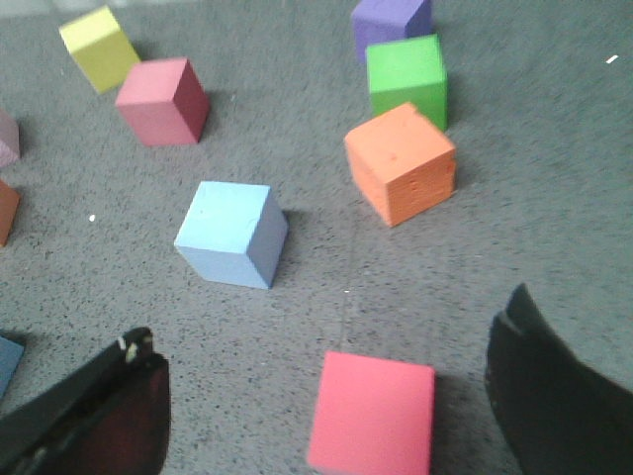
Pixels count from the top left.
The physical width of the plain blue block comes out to 84 mm.
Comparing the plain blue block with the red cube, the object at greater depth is the plain blue block.
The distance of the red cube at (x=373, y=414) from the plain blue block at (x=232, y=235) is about 158 mm.
